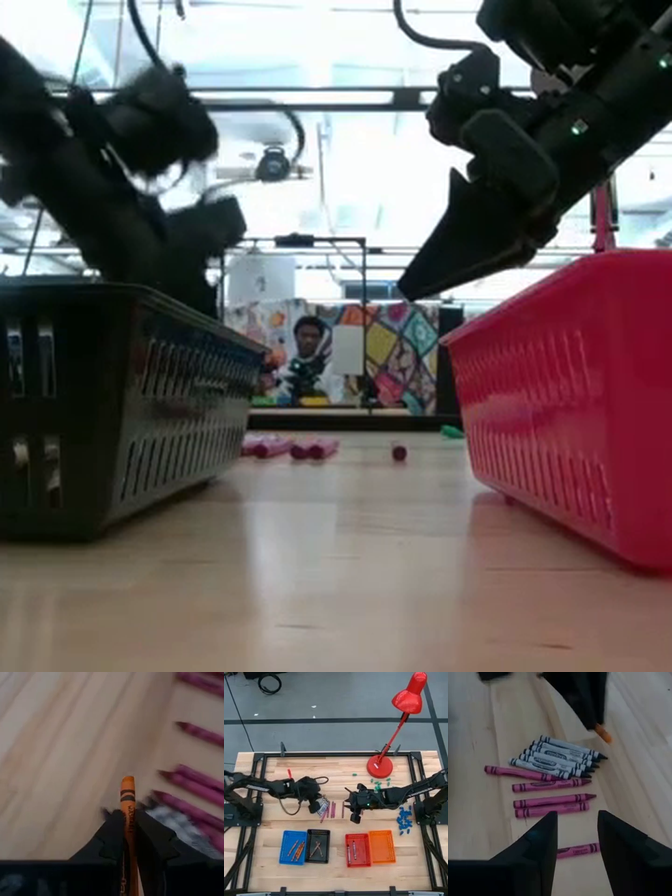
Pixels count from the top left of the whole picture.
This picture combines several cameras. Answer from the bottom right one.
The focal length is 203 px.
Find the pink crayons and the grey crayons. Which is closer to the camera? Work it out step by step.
Pink crayons: at (542, 787), depth ≈ 23.0 cm
Grey crayons: at (555, 754), depth ≈ 25.4 cm
Compare the depths: 23.0 < 25.4
Closer to the camera: pink crayons
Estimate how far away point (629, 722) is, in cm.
29.9
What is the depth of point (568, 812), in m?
0.221
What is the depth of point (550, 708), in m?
0.307
